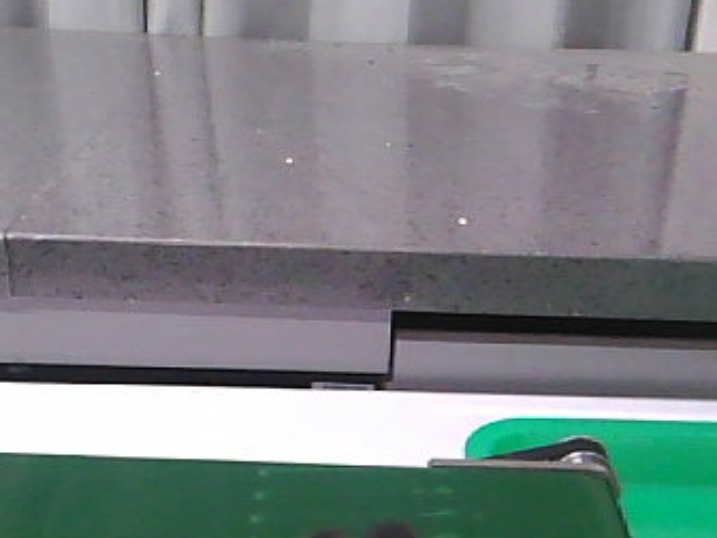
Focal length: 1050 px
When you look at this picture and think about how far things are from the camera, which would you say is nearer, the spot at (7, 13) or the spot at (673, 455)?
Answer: the spot at (673, 455)
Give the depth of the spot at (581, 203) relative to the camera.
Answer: 68.1 cm
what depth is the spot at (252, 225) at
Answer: 62.7 cm
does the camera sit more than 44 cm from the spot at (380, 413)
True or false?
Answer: true
